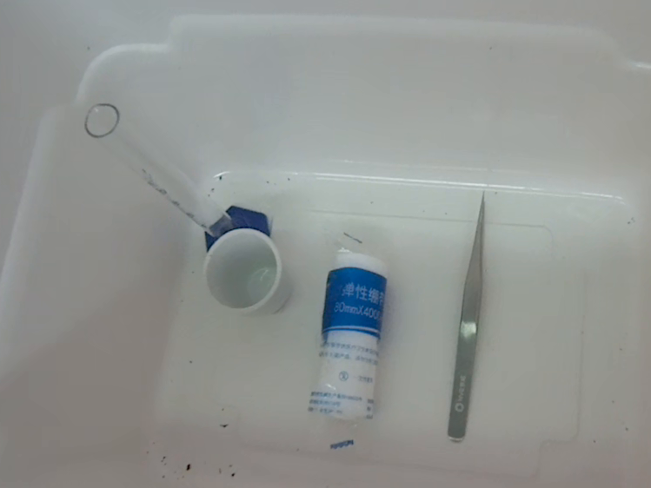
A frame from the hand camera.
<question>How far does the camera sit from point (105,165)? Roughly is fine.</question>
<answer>0.32 metres</answer>
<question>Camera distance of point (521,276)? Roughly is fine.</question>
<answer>0.33 metres</answer>
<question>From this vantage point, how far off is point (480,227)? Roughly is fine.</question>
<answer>0.34 metres</answer>
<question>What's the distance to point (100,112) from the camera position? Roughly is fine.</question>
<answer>0.31 metres</answer>
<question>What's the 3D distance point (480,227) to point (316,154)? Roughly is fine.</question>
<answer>0.11 metres</answer>
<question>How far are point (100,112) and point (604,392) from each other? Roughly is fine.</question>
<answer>0.29 metres</answer>
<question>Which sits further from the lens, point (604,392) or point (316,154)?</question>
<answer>Point (316,154)</answer>
